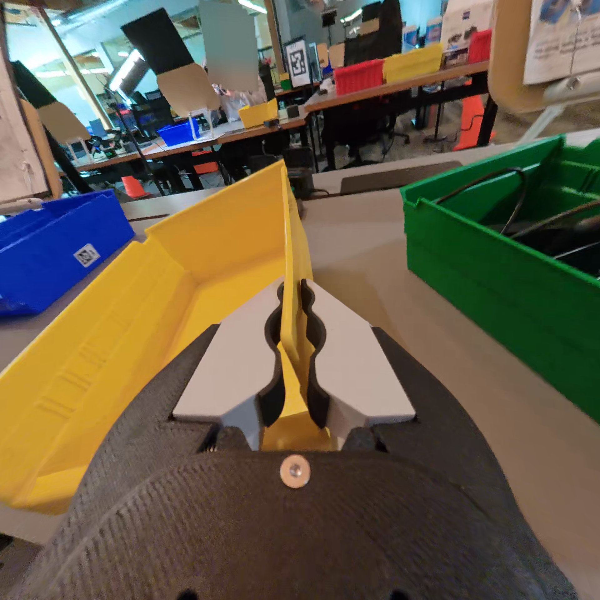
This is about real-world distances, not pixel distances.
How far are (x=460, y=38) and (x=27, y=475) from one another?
95.96 inches

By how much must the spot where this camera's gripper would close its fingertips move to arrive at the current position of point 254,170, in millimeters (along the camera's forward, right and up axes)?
(442, -107, 292)

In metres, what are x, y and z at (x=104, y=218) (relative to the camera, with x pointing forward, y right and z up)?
(0.520, -0.403, 0.169)

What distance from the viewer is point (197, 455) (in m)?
0.054

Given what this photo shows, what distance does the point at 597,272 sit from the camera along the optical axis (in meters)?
0.204

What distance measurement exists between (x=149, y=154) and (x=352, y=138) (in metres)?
1.542

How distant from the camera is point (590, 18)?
27.8cm

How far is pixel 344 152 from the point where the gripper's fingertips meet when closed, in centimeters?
378.2

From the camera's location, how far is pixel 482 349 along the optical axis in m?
0.229

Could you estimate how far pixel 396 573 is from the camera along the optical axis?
3.9 centimetres

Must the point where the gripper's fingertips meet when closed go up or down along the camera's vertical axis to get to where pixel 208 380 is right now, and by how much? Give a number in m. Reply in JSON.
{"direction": "down", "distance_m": 0.038}

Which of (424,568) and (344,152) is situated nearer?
(424,568)

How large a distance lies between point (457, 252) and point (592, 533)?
0.633ft

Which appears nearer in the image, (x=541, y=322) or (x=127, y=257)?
(x=541, y=322)

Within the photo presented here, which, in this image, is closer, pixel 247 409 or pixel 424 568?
pixel 424 568

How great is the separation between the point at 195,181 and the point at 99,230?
1971 millimetres

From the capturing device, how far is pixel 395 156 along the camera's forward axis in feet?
9.390

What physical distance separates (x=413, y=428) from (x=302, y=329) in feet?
0.242

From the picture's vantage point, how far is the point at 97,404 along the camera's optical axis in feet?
0.678

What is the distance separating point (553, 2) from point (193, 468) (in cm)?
53.1

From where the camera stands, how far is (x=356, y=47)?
2.076m

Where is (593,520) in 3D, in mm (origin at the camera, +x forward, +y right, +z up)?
(143, 166, -125)

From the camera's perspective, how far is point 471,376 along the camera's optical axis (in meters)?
0.214

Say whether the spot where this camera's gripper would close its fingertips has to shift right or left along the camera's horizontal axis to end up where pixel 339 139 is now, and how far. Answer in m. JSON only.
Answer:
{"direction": "right", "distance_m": 0.331}

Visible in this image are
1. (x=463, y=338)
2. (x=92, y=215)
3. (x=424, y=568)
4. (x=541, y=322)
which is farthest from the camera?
(x=92, y=215)

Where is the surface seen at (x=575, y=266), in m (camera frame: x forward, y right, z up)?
(0.216, 0.236, 0.029)

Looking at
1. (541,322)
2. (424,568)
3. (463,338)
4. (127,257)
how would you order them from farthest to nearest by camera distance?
1. (127,257)
2. (463,338)
3. (541,322)
4. (424,568)
